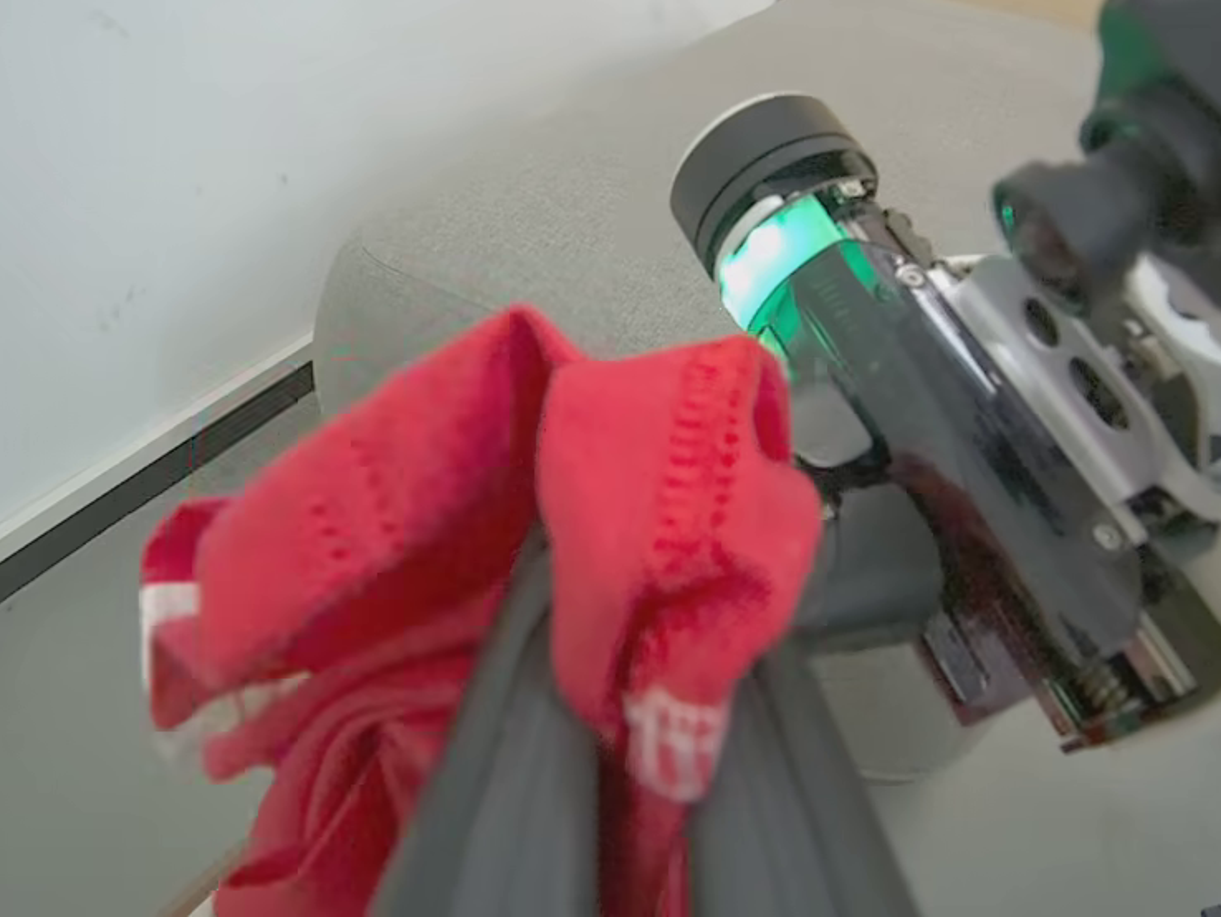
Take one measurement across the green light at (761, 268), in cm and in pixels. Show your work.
True size ≈ 2.9 cm
Endpoints: (725, 304), (825, 208)
Apparent size = √((825 − 725)² + (304 − 208)²) = 139 px
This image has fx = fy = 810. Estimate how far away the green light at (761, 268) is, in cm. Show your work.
Distance = focal length × true size ÷ apparent size = 810 × 2.9 ÷ 139 = 16.9 cm
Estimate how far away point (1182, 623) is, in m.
0.12
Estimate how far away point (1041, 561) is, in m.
0.12
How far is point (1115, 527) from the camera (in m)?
0.12
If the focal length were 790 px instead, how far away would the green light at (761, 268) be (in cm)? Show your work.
Distance = focal length × true size ÷ apparent size = 790 × 2.9 ÷ 139 = 16.5 cm
